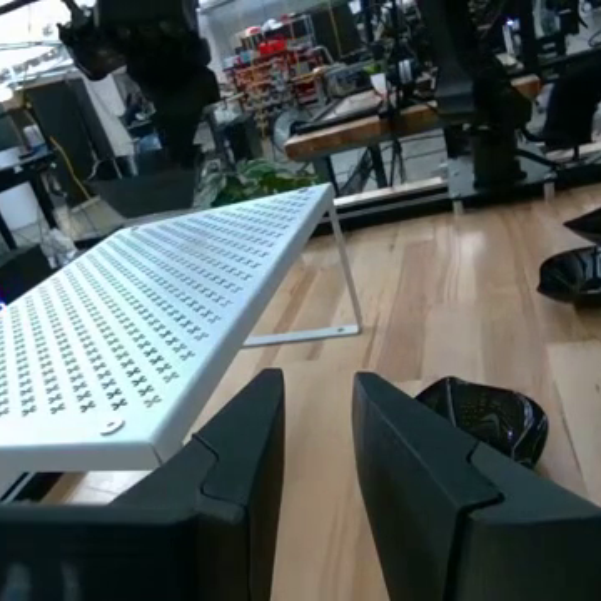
How far does the arm still need to advance before the fingertips are even with the glossy black wavy-edged mini plate at (595, 276)?
a) 31 cm b) 19 cm
Answer:
a) 31 cm
Align with the glossy black wavy-edged mini plate at (595, 276): left or right?
a) left b) right
Answer:
b) right
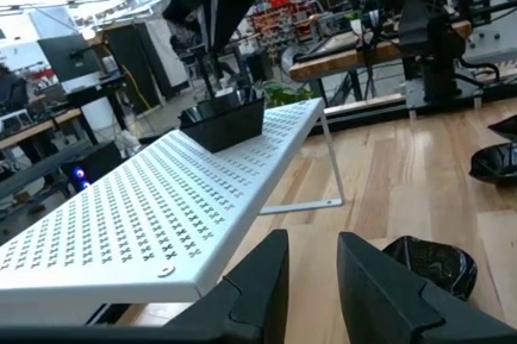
How far does the arm still need to advance before the fingertips are even with the glossy black wavy-edged mini plate at (515, 162)?
a) 17 cm b) 31 cm c) 108 cm d) 58 cm
Answer:
b) 31 cm
Align with the glossy black wavy-edged mini plate at (515, 162): left or right?
a) left b) right
Answer:
b) right
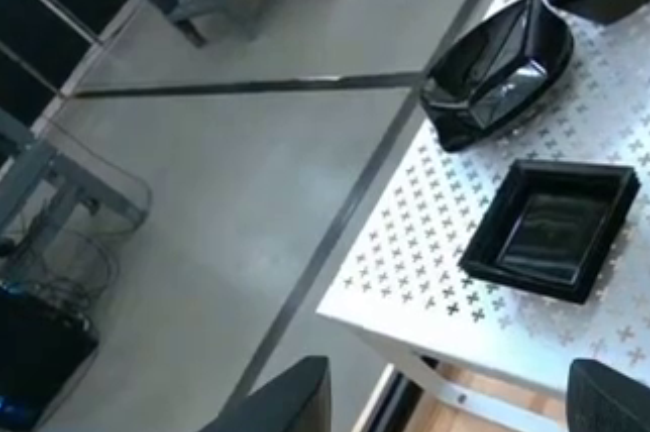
How far does the arm still need to advance before the fingertips are even with the square black mini plate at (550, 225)?
a) 12 cm b) 19 cm c) 7 cm
Answer:
b) 19 cm
Align with the square black mini plate: left or right?
a) right b) left
Answer:
a) right
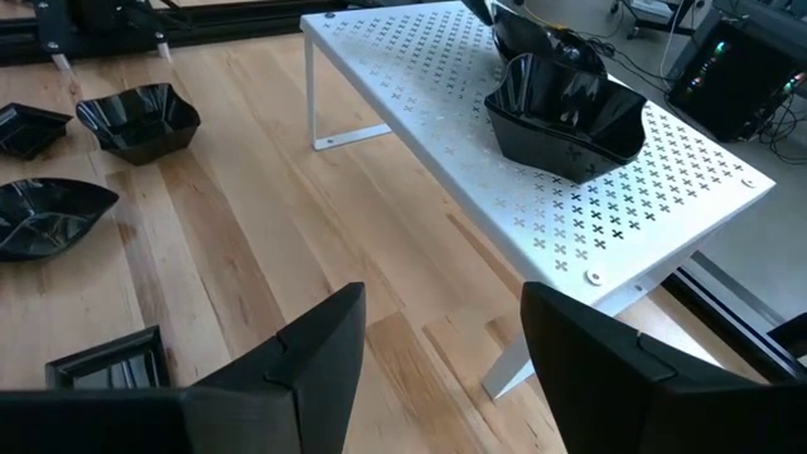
How far does the arm still need to advance before the fingertips are even with the glossy black wavy-edged mini plate at (141, 120)?
a) 15 cm b) 32 cm c) 7 cm
Answer:
b) 32 cm
Align with the glossy black wavy-edged mini plate at (141, 120): left or right?
a) right b) left
Answer:
b) left
